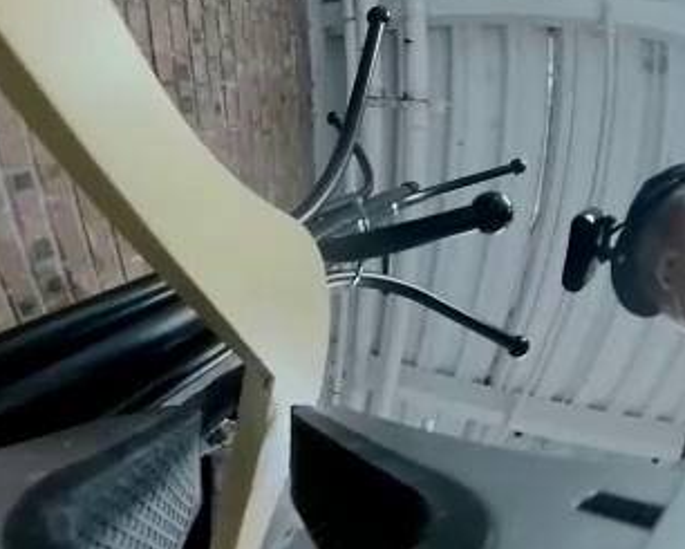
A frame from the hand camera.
### how far away is the spot at pixel (377, 7) from the camera in this shot
Around 10.6 inches

### For this image, determine the depth of the spot at pixel (332, 84).
Around 53.4 inches

### Give the 3D distance separating the spot at pixel (332, 84) and the spot at pixel (377, 7).
Around 48.5 inches

### Could you tell me how far apart the spot at pixel (359, 247) and the spot at pixel (233, 173) really are?
Around 32.5 inches

